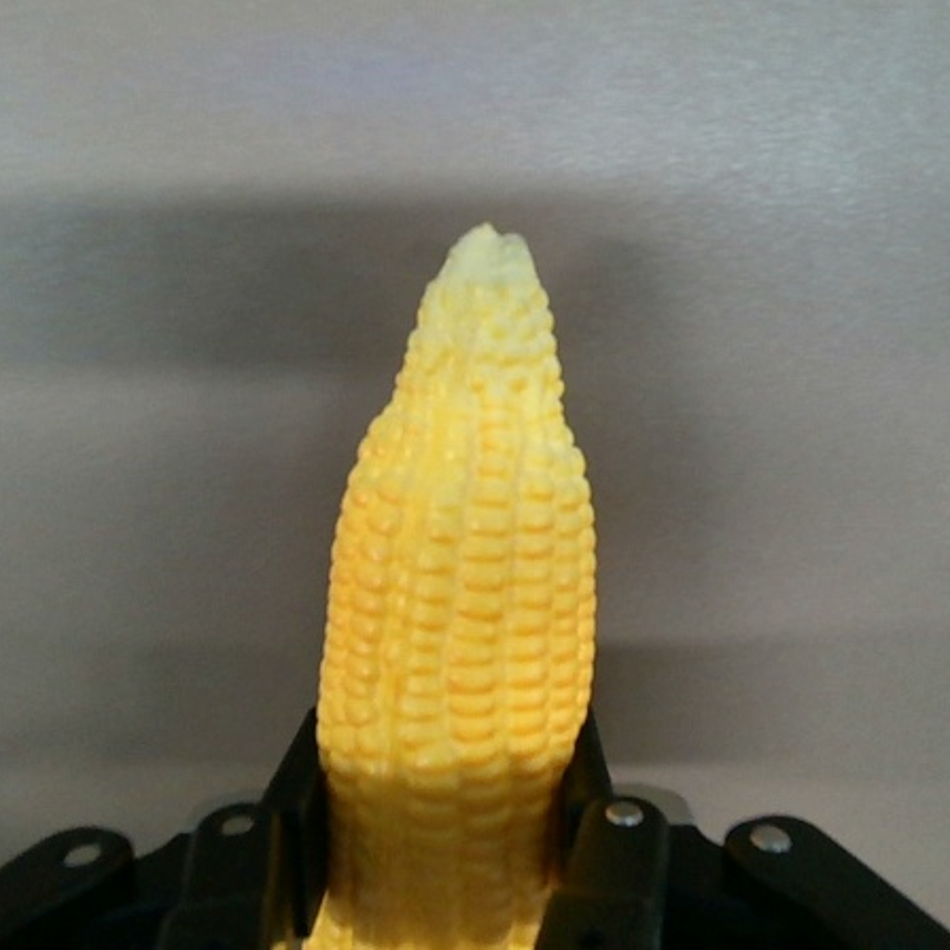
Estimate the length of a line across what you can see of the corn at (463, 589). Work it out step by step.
Real size ≈ 4.2 cm
Opposite edges: (331, 584), (594, 594)
Size in pixels = √((594 − 331)² + (594 − 584)²) = 263 px
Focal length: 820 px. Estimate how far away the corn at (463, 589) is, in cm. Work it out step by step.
Depth = focal length × real size / size in pixels = 820 × 4.2 / 263 = 13.1 cm
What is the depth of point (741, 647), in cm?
16.4
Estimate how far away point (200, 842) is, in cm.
11.1
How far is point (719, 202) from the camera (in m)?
0.140
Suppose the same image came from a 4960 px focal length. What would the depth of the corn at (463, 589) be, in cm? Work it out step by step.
Depth = focal length × real size / size in pixels = 4960 × 4.2 / 263 = 79.2 cm
